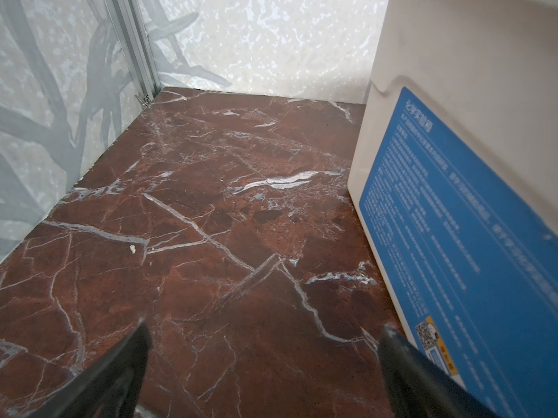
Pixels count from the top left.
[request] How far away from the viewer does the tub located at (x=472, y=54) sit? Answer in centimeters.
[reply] 10.0 cm
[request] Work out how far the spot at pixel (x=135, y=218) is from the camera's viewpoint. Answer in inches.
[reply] 8.4 in
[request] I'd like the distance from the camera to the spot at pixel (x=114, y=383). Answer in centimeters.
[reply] 7.1 cm
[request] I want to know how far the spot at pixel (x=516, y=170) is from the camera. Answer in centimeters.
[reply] 8.8 cm
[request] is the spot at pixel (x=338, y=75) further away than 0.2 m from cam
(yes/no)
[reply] yes
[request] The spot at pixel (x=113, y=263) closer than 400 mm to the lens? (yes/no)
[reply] yes
